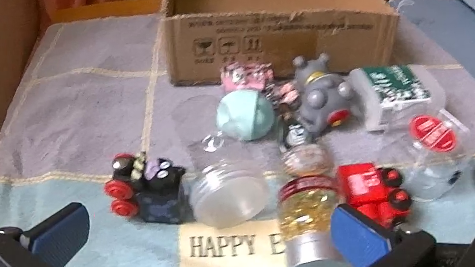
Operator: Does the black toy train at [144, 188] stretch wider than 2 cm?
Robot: yes
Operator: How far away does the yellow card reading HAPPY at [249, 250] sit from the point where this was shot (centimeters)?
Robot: 24
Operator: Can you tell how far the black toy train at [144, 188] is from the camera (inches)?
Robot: 9
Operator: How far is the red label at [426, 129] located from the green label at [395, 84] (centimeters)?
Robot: 6
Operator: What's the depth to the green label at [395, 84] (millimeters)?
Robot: 315
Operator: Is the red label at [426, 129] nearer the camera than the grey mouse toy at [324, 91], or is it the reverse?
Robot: red label
